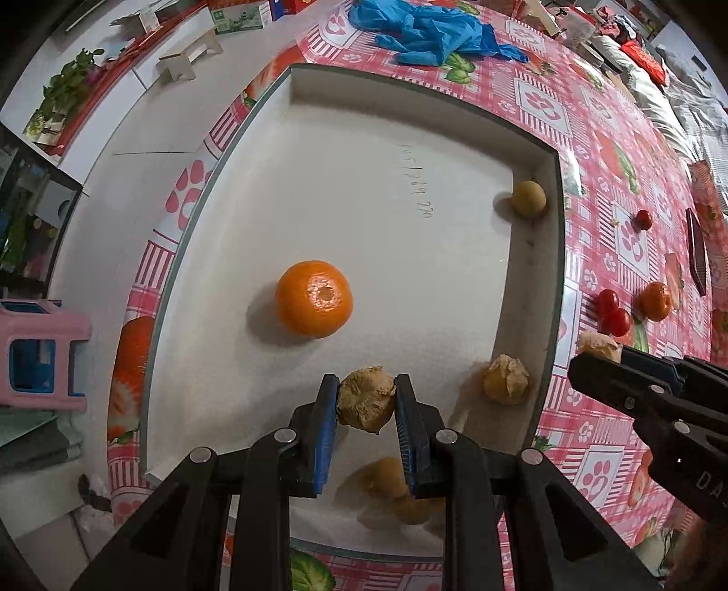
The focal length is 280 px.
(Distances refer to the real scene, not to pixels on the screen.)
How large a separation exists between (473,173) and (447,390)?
0.494 feet

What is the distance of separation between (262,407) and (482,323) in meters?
0.140

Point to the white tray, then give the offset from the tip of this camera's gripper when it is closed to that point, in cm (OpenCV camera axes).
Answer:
[533, 291], offset (11.2, -4.7, 3.5)

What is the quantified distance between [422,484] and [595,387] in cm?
9.0

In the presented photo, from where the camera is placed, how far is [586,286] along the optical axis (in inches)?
7.00

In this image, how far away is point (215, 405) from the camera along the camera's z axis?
14.4 cm

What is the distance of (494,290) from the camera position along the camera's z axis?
0.546ft

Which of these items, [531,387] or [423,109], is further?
[423,109]

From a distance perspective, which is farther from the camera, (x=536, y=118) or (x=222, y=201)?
(x=536, y=118)

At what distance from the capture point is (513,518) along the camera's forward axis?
52mm

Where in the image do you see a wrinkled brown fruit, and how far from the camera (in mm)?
(365,403), 104 mm

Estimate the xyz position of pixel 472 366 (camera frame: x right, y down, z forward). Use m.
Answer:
(0.064, 0.034, 0.160)

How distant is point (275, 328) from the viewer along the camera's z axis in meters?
0.152

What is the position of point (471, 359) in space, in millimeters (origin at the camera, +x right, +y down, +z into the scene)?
(63, 30, 160)

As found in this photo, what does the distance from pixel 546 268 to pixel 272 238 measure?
17.4 centimetres

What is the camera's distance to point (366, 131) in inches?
6.75

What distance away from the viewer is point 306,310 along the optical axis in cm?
12.2

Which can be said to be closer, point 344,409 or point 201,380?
point 344,409

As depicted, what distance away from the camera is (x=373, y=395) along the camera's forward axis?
105 millimetres
